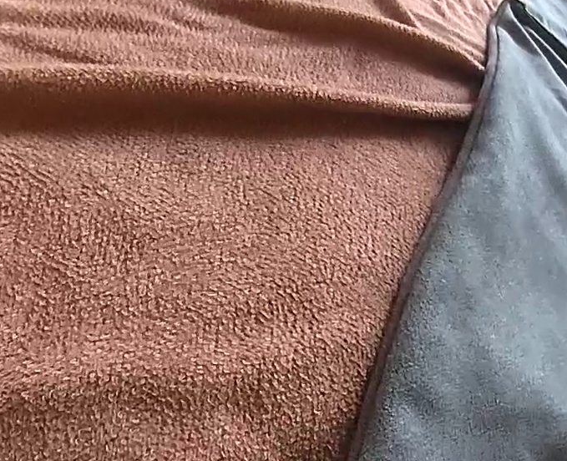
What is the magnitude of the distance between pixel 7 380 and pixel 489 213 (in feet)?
0.508

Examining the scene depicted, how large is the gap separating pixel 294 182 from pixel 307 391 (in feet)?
0.217

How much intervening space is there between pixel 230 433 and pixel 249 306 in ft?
0.105

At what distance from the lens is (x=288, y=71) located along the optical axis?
0.197 meters

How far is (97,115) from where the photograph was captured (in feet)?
0.461

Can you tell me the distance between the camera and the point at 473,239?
0.159 m

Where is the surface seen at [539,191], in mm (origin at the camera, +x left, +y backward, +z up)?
(-106, -200, 21)

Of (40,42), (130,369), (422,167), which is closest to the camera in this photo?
(130,369)

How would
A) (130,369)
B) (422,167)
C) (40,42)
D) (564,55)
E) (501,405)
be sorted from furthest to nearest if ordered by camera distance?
(564,55) > (422,167) > (40,42) > (501,405) > (130,369)

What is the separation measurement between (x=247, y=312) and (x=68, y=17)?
13.6 centimetres

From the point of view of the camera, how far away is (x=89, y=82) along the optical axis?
0.139 meters

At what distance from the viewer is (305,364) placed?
122 mm

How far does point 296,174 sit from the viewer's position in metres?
0.160

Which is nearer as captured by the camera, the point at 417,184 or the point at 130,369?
the point at 130,369

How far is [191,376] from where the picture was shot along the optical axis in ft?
0.360

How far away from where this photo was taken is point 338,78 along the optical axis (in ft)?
0.683

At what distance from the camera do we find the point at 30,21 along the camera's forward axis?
6.46 inches

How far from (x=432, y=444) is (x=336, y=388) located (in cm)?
2.8

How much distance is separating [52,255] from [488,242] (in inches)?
5.21

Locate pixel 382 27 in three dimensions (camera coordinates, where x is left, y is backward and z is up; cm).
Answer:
(-4.2, -22.9, 9.9)

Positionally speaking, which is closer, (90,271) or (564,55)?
(90,271)

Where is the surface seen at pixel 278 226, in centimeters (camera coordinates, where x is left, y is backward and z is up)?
(0.1, -14.5, 0.1)

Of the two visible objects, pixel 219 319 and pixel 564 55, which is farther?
pixel 564 55
